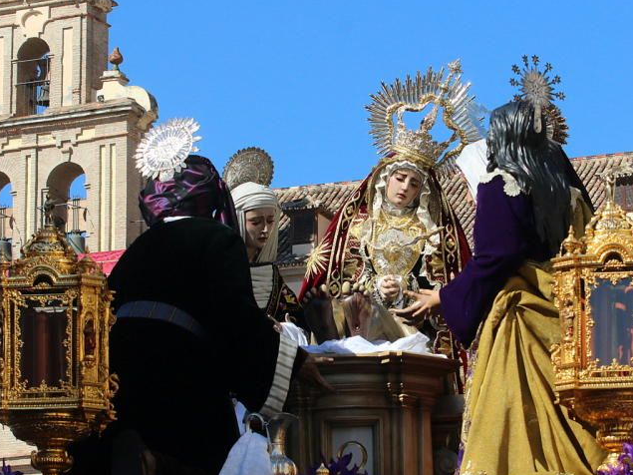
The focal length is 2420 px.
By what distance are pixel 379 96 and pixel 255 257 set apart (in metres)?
1.34

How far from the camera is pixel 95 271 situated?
1372cm

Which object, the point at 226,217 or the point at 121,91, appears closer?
the point at 226,217

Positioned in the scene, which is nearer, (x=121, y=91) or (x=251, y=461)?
(x=251, y=461)

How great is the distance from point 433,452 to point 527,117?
2.21 m

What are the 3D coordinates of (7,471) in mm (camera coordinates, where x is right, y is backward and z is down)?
(-1712, -13446, 1295)

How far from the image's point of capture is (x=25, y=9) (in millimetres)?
54331

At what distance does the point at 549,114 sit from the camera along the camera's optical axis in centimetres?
1456

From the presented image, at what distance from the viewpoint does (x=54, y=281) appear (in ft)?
44.9

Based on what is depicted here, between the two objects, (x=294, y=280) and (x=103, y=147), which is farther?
(x=103, y=147)

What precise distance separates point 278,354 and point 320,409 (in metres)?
0.60

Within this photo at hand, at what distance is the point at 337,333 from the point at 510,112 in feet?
6.63

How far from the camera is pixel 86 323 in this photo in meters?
13.6

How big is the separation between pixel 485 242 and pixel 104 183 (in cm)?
3793

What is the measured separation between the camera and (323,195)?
49.9 m

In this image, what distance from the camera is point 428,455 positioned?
14759mm

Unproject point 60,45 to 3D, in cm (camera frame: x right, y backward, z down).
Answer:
(-569, -5387, -426)

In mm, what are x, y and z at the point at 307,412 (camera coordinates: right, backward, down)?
(-54, -14628, 1058)

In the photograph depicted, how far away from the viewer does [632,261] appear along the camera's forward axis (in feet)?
44.0

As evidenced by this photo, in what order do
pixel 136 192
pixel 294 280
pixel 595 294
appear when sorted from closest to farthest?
pixel 595 294 < pixel 294 280 < pixel 136 192

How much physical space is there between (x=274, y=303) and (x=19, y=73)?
4039 cm

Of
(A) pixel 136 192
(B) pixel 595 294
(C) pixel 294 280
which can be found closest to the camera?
(B) pixel 595 294

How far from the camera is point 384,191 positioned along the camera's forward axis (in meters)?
15.8
